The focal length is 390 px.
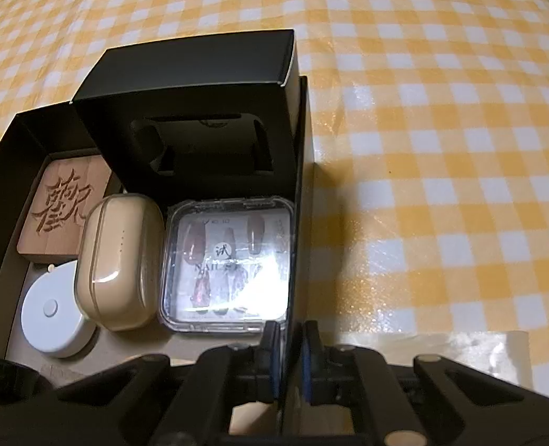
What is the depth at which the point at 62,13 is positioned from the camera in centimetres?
37.1

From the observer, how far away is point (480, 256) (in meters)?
0.194

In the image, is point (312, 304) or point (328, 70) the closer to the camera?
point (312, 304)

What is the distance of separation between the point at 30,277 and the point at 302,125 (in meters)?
0.202

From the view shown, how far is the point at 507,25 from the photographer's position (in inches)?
11.06

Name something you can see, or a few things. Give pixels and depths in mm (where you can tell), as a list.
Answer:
- clear nail box [228, 263]
- beige case [119, 260]: 179 mm
- carved wooden block [61, 204]: 229 mm
- white round case [51, 313]: 193 mm

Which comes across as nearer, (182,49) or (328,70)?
(182,49)

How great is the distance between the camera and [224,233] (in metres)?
0.215

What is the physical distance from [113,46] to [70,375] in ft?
0.958

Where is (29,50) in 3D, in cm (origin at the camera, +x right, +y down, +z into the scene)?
(-28.1, -19.6, 35.1)

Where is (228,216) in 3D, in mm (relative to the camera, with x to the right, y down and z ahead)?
(-26, -4, 219)

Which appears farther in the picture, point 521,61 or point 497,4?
point 497,4

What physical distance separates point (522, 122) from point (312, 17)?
0.190 m

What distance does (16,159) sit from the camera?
8.62 inches

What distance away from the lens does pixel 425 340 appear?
6.92 inches

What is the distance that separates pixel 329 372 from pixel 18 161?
241 millimetres

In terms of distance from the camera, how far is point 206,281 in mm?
204

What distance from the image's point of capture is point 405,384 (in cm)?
7.9
